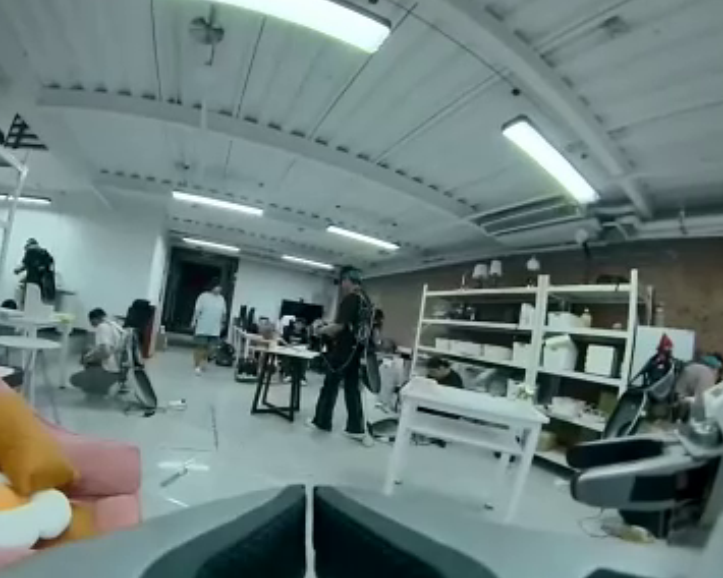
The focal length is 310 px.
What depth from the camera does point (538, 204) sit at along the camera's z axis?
136.48 inches

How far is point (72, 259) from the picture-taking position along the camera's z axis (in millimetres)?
3894

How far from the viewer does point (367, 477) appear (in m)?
2.105

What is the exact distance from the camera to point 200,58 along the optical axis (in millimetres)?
2001

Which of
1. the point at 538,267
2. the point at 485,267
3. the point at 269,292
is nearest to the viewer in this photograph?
the point at 538,267

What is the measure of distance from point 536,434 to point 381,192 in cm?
347.1

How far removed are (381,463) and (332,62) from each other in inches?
128.43

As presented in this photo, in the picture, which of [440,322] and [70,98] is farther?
[440,322]

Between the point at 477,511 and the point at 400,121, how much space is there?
326.7 centimetres

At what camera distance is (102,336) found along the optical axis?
2.462 m

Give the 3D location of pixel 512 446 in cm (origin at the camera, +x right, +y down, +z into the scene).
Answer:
(96.8, 94.0, 170.6)

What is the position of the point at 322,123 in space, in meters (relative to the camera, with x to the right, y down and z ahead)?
(-0.331, -1.619, 2.858)

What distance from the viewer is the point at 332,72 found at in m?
2.217

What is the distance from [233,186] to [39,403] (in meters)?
3.794

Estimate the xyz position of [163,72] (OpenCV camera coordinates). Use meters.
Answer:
(-1.583, -1.945, 2.084)

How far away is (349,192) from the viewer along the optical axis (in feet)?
14.154

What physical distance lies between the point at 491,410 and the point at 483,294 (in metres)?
2.837

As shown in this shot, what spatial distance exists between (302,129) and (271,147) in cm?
36.0

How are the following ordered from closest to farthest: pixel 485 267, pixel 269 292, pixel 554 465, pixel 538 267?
1. pixel 554 465
2. pixel 538 267
3. pixel 485 267
4. pixel 269 292

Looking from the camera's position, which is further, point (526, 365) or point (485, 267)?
point (485, 267)

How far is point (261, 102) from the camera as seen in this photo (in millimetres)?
2581

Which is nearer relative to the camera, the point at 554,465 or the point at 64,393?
the point at 64,393

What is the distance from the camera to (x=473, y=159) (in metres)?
3.139
